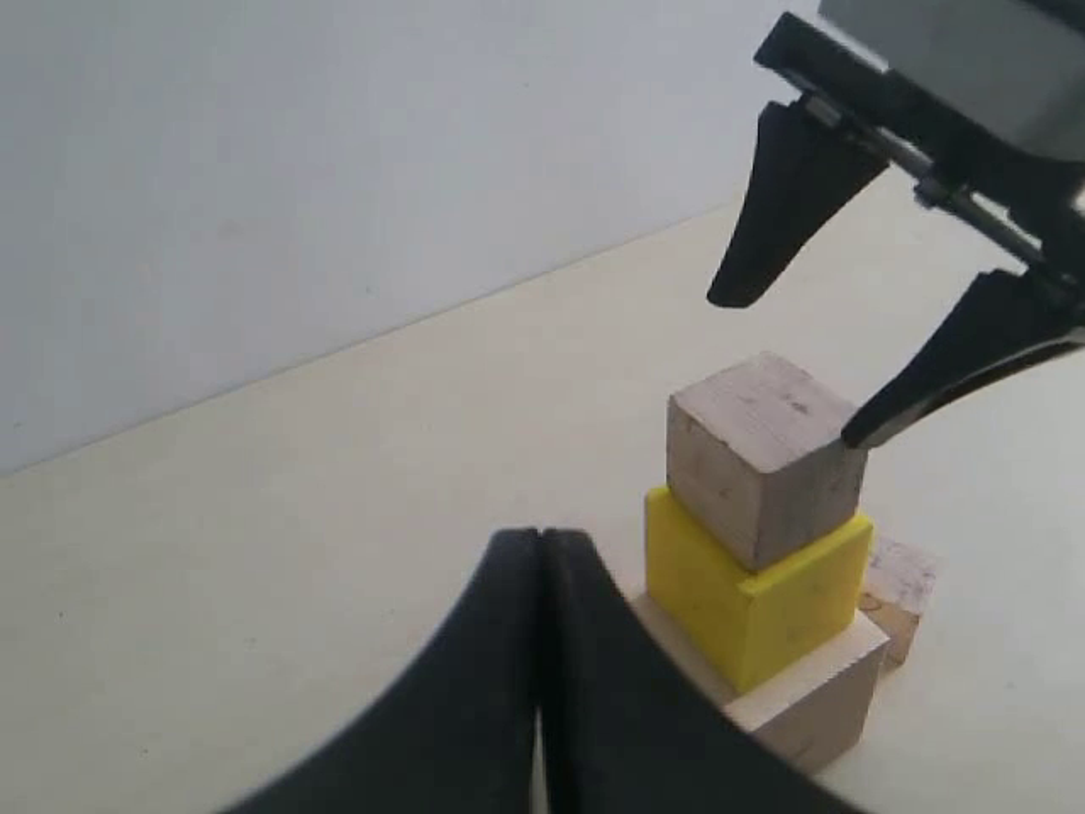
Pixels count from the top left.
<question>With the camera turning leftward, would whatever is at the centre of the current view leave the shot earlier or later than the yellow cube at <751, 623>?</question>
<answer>later</answer>
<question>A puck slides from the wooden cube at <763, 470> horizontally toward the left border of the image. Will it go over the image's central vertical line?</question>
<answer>yes</answer>
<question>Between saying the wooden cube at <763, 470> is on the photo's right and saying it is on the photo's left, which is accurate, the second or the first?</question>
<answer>the first</answer>
